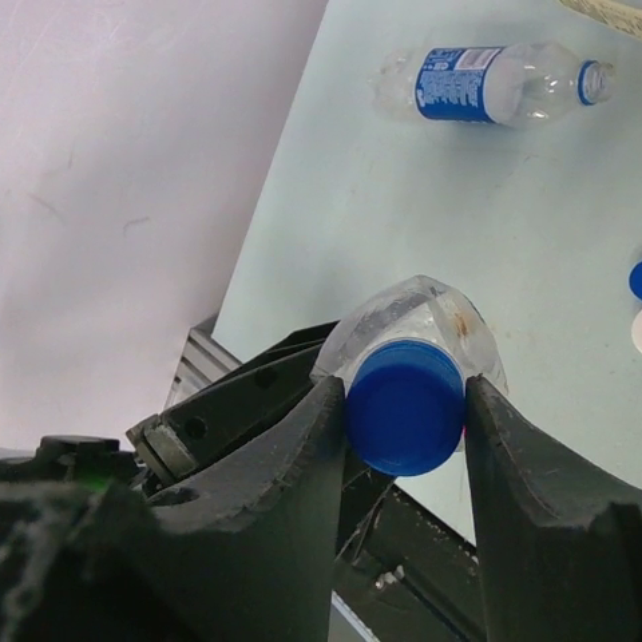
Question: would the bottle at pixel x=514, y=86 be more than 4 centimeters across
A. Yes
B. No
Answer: A. Yes

